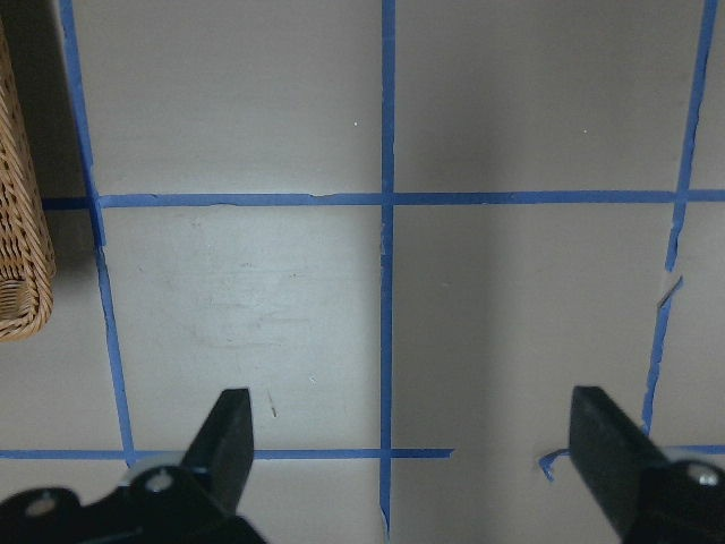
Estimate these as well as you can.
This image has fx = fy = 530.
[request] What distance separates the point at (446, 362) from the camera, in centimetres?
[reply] 47.2cm.
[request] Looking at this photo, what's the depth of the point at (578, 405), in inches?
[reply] 5.4in.
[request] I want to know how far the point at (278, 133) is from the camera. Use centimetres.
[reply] 41.7cm.
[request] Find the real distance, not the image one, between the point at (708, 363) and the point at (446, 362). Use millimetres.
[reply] 235mm.
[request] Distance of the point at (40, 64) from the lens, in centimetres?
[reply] 40.1cm.
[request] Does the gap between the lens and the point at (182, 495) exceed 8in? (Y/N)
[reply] N.
